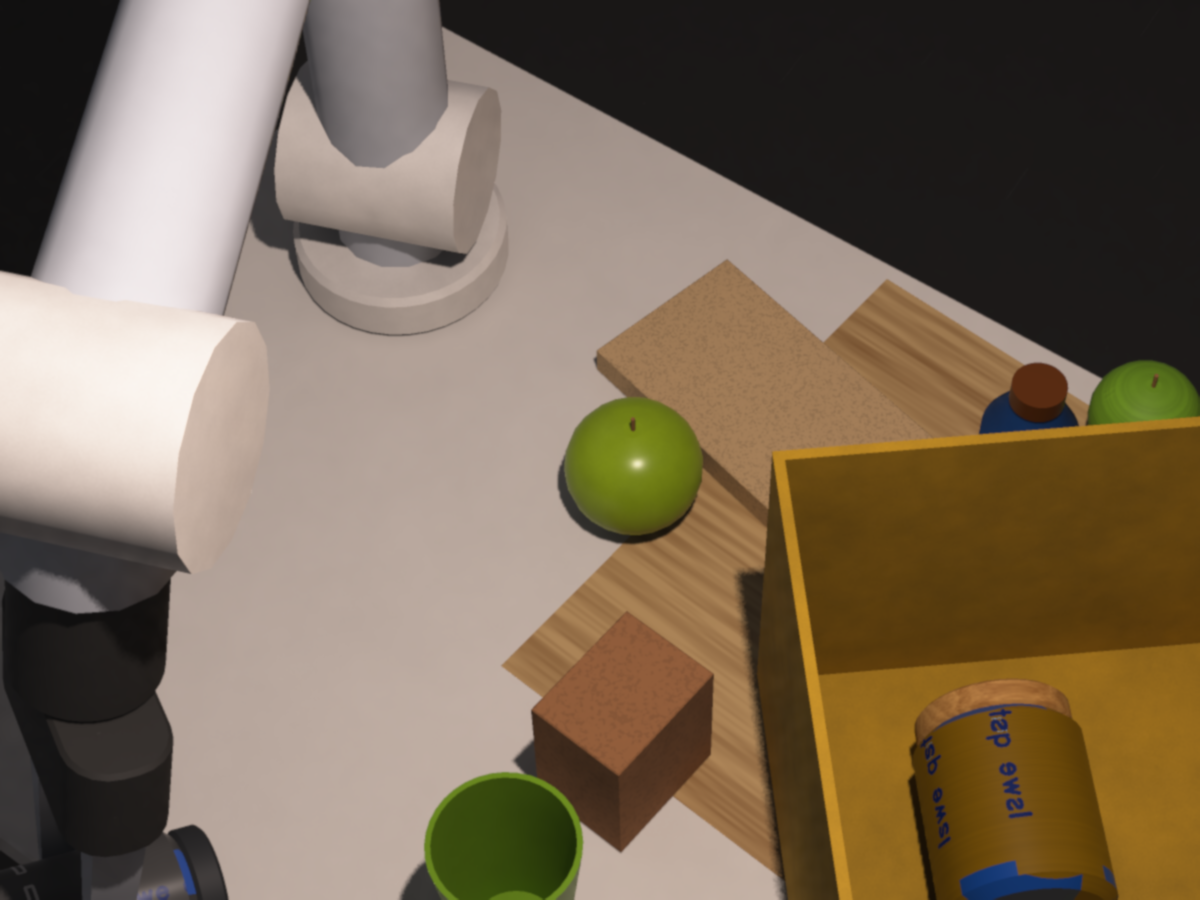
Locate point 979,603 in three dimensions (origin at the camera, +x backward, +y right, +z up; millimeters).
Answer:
(-1287, 202, -82)

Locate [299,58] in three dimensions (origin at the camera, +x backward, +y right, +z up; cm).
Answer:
(-273.4, -34.0, 44.4)

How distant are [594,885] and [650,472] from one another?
0.23 m

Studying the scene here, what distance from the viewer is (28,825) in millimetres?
1299

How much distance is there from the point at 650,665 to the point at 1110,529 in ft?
0.81

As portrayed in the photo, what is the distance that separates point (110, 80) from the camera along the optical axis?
0.98 metres

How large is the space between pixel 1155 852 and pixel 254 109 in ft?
2.06

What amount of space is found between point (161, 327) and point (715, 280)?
61.4cm

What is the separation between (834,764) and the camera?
4.285ft

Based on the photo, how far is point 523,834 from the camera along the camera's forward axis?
1223 mm

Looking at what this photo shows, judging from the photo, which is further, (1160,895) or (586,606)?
(586,606)

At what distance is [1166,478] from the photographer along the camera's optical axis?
1200 millimetres

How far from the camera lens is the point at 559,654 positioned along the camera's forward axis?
1.35m

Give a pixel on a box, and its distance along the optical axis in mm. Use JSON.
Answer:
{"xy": [624, 729], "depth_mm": 1221}

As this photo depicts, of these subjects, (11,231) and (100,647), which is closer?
(100,647)

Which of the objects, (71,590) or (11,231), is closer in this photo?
(71,590)

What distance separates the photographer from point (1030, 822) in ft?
3.90

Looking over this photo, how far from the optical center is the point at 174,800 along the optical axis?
51.41 inches
